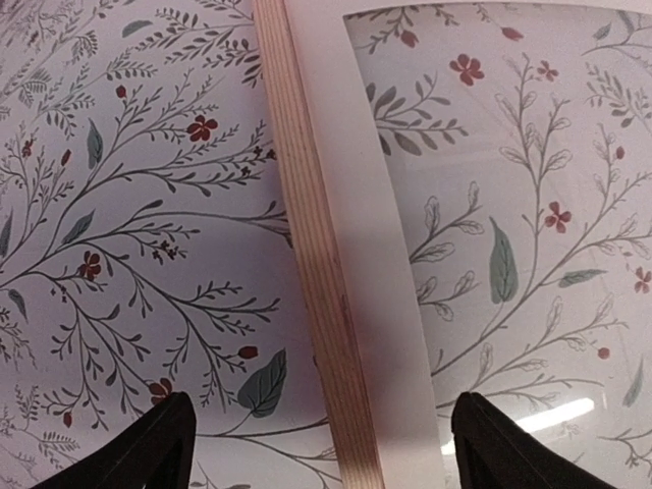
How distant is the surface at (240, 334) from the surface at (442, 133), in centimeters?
I get 12.0 centimeters.
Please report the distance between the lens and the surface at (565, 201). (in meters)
The depth is 0.129 meters.
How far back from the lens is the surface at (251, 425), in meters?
Estimated at 0.134 meters.
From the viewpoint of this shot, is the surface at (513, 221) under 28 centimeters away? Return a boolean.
True
